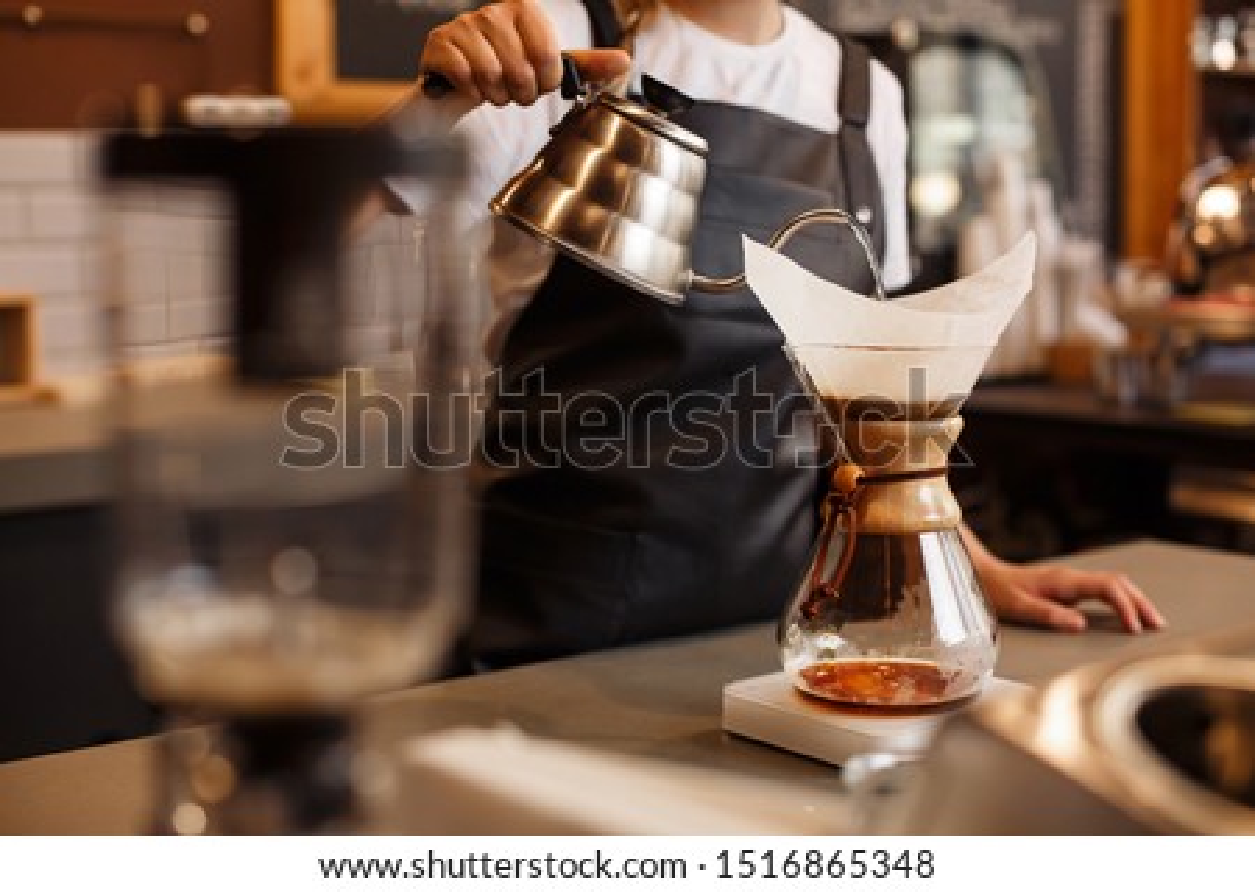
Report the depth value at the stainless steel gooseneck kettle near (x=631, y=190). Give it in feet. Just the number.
5.0
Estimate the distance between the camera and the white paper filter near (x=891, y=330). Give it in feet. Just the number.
4.7
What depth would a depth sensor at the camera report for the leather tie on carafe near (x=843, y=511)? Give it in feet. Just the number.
4.8
